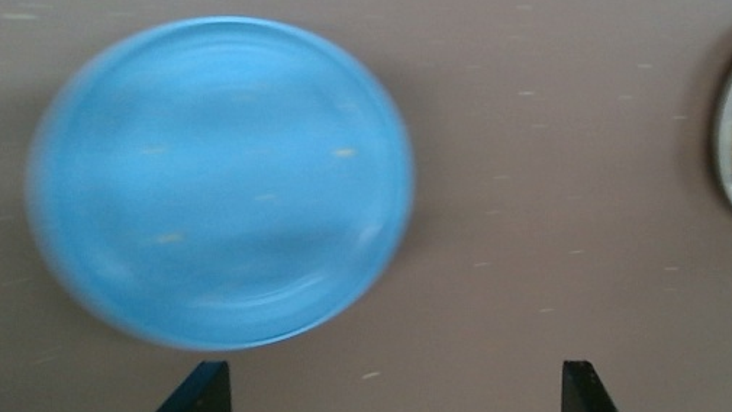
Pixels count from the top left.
Please check if the plate near (x=221, y=167)'s width goes beyond 400 millimeters.
[1] Yes
[2] No
-> 2
